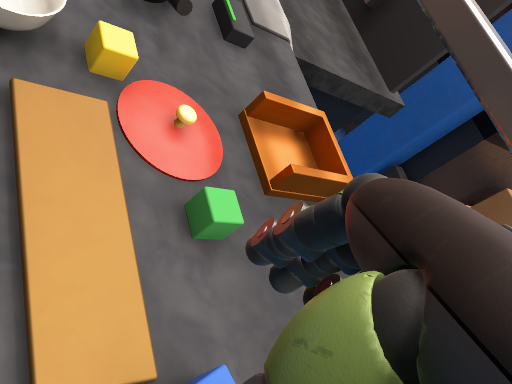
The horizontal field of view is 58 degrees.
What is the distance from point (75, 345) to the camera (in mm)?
353

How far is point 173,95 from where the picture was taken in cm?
60.0

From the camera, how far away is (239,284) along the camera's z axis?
516mm

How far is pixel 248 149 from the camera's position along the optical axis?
2.172 feet

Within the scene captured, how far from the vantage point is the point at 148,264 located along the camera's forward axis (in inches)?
17.78

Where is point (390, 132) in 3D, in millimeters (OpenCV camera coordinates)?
(694, -307, 2371)

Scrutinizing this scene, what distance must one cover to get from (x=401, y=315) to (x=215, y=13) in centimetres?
79.8

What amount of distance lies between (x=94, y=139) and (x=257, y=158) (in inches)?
9.69

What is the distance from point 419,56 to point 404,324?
50.36 inches

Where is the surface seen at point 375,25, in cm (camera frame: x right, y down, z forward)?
(34.9, -48.6, 134.2)

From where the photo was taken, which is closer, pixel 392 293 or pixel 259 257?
pixel 392 293

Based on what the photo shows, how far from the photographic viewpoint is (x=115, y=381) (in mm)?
358

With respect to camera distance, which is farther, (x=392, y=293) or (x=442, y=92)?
(x=442, y=92)

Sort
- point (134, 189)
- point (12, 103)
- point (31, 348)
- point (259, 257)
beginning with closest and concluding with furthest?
point (259, 257)
point (31, 348)
point (12, 103)
point (134, 189)

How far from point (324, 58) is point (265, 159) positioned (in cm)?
59.7

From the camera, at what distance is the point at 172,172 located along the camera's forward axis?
531mm

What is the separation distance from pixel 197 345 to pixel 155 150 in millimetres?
221

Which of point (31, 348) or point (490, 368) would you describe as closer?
point (490, 368)

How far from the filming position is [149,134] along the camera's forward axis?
53.2 centimetres

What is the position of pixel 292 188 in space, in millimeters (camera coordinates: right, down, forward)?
(51, -5, 638)

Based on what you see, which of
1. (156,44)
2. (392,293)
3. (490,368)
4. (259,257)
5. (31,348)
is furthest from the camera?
(156,44)

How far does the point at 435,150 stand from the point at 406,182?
2396 millimetres

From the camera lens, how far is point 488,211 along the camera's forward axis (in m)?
2.787
